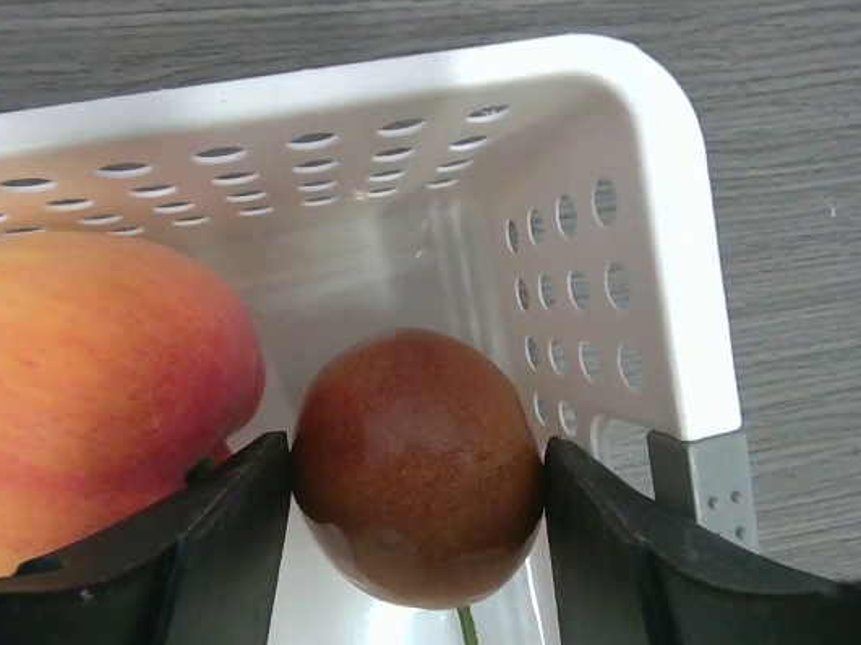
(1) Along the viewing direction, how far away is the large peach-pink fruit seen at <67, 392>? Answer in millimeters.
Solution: Estimated at 91 mm.
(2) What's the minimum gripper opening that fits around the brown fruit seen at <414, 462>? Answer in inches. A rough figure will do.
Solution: Just about 2 in.
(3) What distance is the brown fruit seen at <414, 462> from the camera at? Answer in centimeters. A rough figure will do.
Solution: 12 cm.
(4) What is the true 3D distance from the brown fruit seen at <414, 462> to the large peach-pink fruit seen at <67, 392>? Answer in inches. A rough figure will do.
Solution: Somewhere around 2 in.
